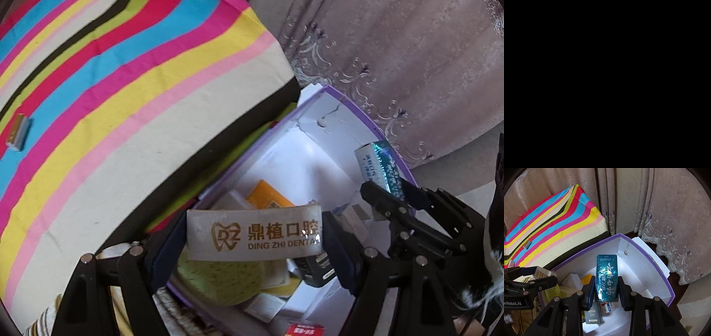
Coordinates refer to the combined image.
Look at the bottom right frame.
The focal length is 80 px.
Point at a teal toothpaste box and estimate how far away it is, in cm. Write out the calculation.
Position in the image: (607, 278)
Endpoints: (596, 278), (618, 278)
Span in pixels = 618 - 596 = 22 px
True span ≈ 2.9 cm
Distance from the camera = focal length × true span / span in pixels = 80 × 2.9 / 22 = 10.5 cm
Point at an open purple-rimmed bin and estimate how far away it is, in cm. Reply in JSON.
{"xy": [660, 272], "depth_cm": 16.4}
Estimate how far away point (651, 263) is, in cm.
18.5
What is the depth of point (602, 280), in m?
0.100
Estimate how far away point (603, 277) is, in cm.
10.1
